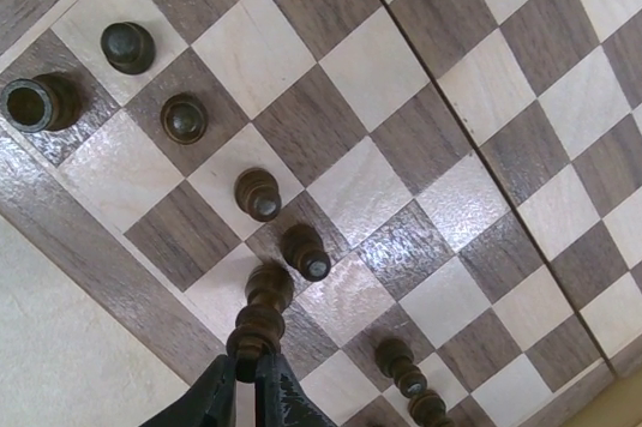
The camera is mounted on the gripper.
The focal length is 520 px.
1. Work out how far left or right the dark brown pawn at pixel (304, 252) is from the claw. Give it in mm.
right: 16mm
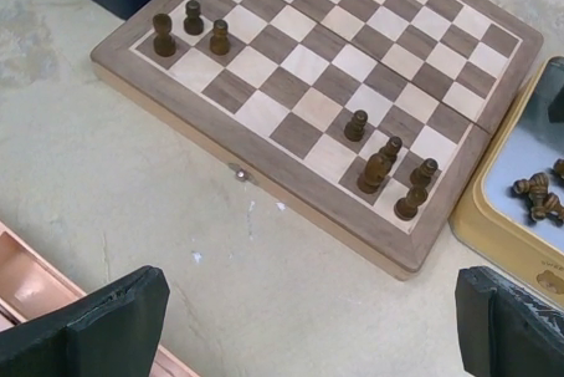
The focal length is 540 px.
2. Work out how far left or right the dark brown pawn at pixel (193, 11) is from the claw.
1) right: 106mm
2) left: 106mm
2)
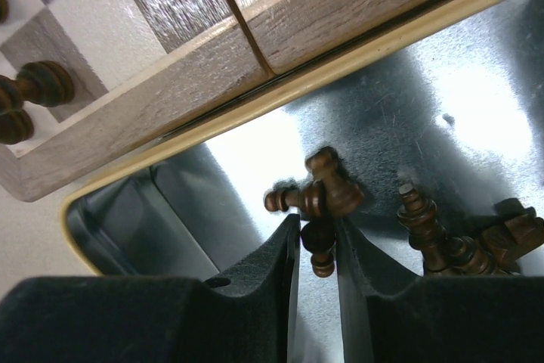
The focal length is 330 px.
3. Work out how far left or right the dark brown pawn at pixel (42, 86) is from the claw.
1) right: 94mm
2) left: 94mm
2)
